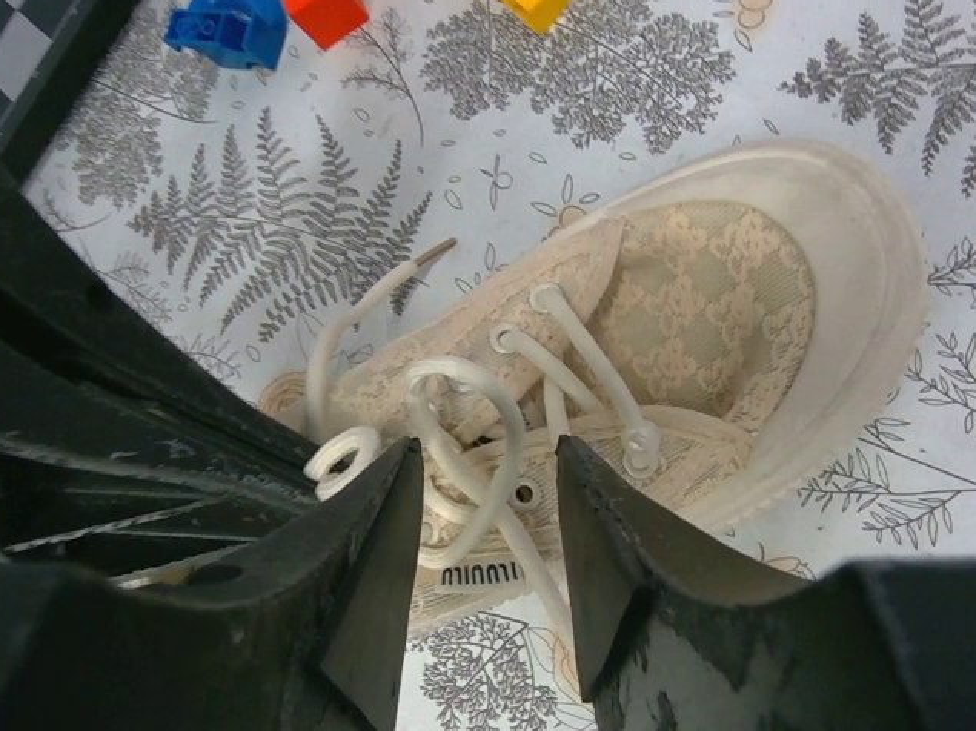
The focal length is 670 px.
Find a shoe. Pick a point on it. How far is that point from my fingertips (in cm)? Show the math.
Where the fingertips would meet: pixel (488, 451), depth ≈ 14.9 cm
Shoe: pixel (713, 312), depth ≈ 18.0 cm
Forward = object depth - fingertip depth = 18.0 - 14.9 = 3.1 cm
Right of the fingertips ≈ 6.1 cm
Down from the fingertips ≈ -3.4 cm
Distance = √(forward² + right² + down²) = √(3.1² + 6.1² + (-3.4)²) = 7.6 cm
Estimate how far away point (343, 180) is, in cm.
27.4
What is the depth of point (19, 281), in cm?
12.9
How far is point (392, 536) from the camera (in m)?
0.11
